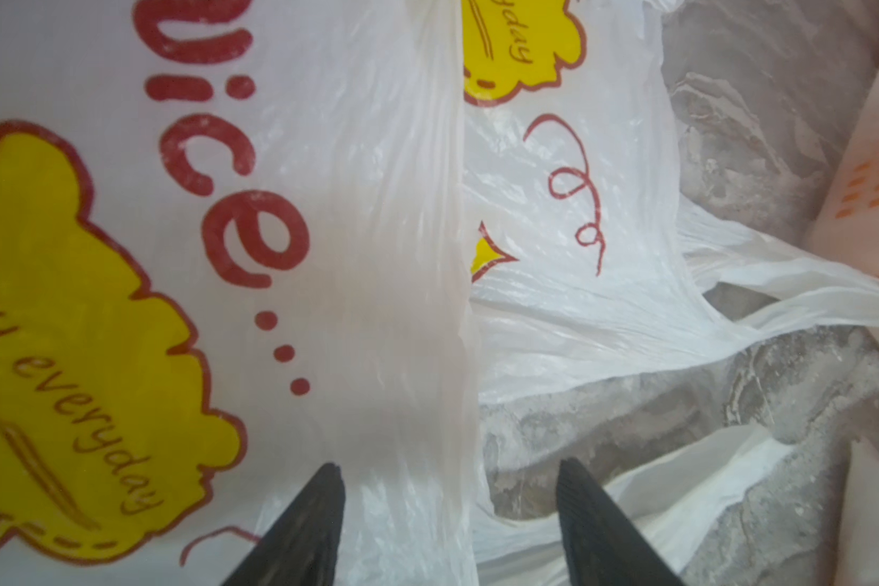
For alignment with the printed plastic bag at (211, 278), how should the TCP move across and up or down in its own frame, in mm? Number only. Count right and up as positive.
(-59, 48)
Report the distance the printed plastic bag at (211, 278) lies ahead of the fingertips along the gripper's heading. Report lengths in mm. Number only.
15
